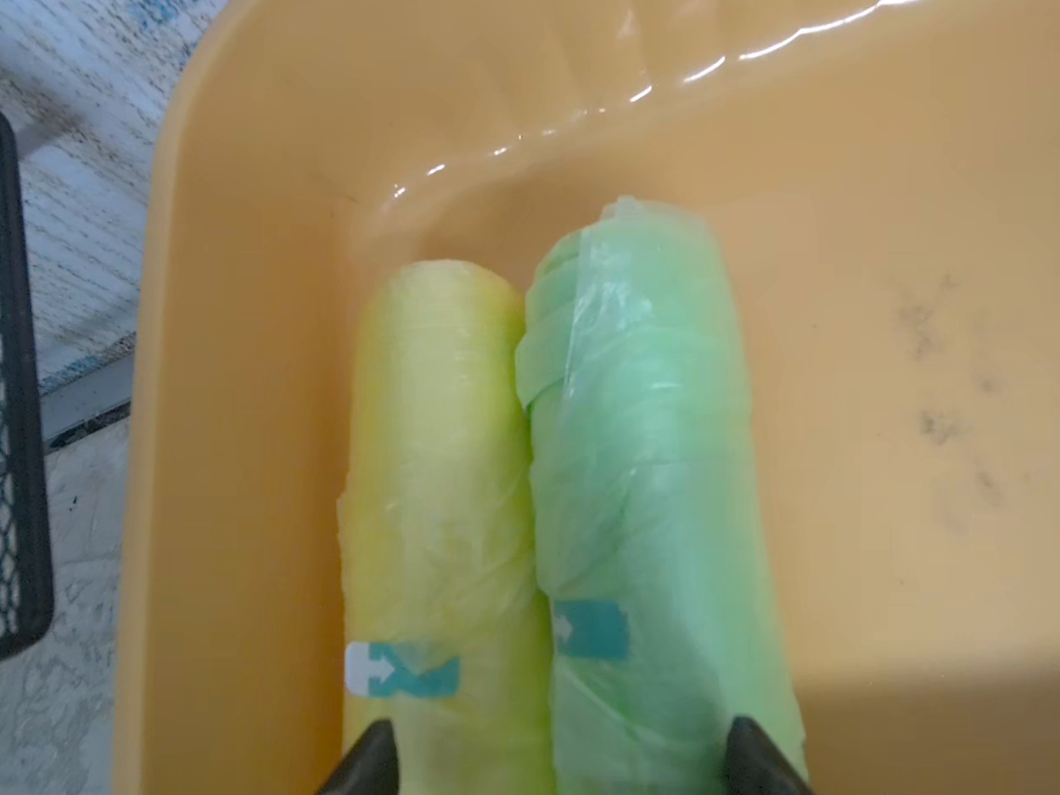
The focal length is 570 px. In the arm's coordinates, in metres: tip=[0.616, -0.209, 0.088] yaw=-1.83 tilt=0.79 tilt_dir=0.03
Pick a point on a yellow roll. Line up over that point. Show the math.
Yellow roll: pixel (445, 606)
Going straight down, the gripper lands at: (563, 741)
Offset right in the image ~ -0.019 m
Offset up in the image ~ 0.021 m
Image right, in the arm's axes = (cos(yaw), sin(yaw)) = (cos(-1.83), sin(-1.83)) = (-0.256, -0.967)
Image up, in the arm's axes = (-sin(yaw), cos(yaw)) = (0.967, -0.256)
Move = offset right * image right + offset up * image up = -0.019 * (-0.256, -0.967) + 0.021 * (0.967, -0.256) = (0.025, 0.013) m
Goal = tip + move = (0.616, -0.209) + (0.025, 0.013) = (0.641, -0.196) m
Length of the move = sqrt(0.025**2 + 0.013**2) = 0.028 m
Lined up before moving (within 0.02 m)? 0.028 >= 0.02, so no
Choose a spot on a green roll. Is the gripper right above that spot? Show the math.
Green roll: pixel (631, 368)
Going straight down, the gripper lands at: (563, 741)
Offset right in the image ~ 0.015 m
Offset up in the image ~ 0.057 m
Image right, in the arm's axes = (cos(yaw), sin(yaw)) = (cos(-1.83), sin(-1.83)) = (-0.256, -0.967)
Image up, in the arm's axes = (-sin(yaw), cos(yaw)) = (0.967, -0.256)
Move = offset right * image right + offset up * image up = 0.015 * (-0.256, -0.967) + 0.057 * (0.967, -0.256) = (0.051, -0.029) m
Goal = tip + move = (0.616, -0.209) + (0.051, -0.029) = (0.667, -0.238) m
Length of the move = sqrt(0.051**2 + (-0.029)**2) = 0.059 m
Lined up (within 0.02 m)? 0.059 >= 0.02, so no
